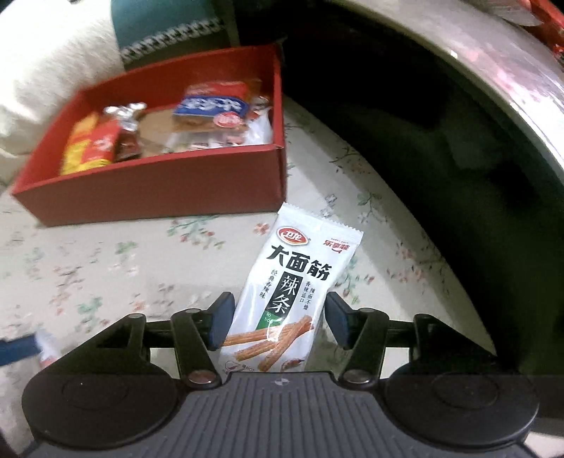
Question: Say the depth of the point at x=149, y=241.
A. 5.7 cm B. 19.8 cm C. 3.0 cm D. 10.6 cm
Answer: B.

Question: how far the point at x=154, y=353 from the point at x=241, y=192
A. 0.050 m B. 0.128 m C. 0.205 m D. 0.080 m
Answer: B.

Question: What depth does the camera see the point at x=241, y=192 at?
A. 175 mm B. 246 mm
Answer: A.

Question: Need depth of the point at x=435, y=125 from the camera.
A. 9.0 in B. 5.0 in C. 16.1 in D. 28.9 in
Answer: B.

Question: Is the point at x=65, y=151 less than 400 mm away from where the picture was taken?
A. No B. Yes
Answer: B.

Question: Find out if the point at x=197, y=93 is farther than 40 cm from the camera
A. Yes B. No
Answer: B.

